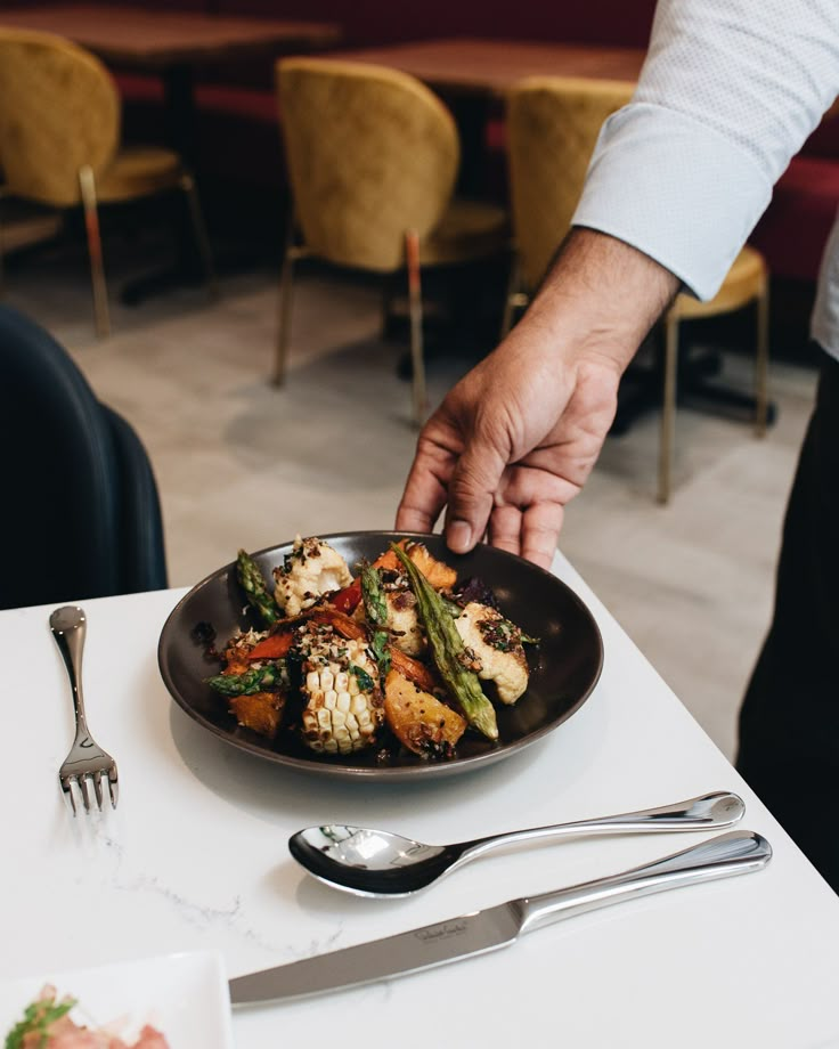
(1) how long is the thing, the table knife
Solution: about 22.6 cm
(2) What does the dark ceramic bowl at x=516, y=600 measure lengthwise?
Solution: about 21.8 cm
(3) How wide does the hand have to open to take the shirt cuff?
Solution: about 10.7 cm
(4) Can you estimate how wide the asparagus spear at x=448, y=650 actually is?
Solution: about 1.5 cm
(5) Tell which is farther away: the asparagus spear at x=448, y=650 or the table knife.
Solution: the asparagus spear
